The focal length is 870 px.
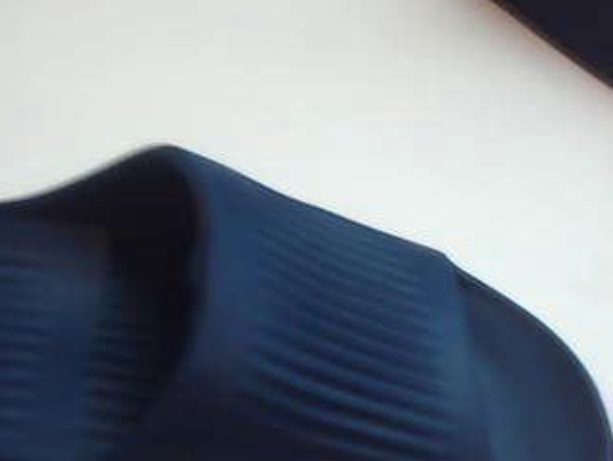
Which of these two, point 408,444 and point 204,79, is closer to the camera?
point 408,444

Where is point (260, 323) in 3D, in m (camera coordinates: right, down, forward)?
(-0.011, 0.023, 0.212)

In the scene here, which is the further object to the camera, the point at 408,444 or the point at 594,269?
the point at 594,269

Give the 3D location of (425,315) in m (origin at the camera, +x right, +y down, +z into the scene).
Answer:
(0.033, 0.024, 0.245)

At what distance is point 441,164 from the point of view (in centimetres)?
35.9

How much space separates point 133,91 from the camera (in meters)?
0.347

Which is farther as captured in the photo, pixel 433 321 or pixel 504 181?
pixel 504 181

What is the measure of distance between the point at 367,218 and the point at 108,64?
121 millimetres

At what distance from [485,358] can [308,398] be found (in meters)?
0.082

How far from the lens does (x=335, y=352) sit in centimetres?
22.1

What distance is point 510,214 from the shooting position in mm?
352

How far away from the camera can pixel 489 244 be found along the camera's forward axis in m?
0.339

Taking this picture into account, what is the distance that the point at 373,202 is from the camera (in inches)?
13.35

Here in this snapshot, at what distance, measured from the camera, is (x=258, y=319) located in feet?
0.695

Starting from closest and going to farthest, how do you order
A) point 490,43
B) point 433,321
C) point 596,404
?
1. point 433,321
2. point 596,404
3. point 490,43

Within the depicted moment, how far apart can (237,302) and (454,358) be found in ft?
0.217

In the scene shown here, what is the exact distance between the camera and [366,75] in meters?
0.382

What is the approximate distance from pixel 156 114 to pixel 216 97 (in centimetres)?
2.7

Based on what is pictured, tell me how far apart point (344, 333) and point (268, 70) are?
6.87 inches

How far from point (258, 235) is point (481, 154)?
0.544 ft

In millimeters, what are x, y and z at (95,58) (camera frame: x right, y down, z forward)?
(-85, -69, 352)

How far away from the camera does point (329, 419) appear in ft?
0.704

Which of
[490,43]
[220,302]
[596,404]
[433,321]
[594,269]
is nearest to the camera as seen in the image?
[220,302]
